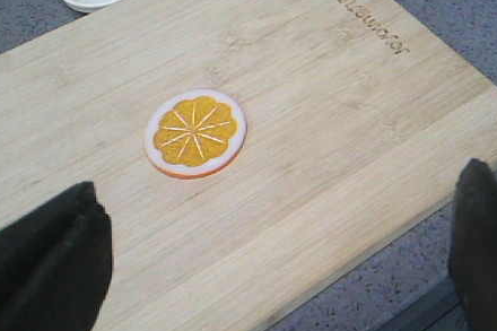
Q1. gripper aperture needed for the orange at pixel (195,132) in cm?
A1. 5.5 cm.

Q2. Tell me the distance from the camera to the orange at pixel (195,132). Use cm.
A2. 30.7 cm.

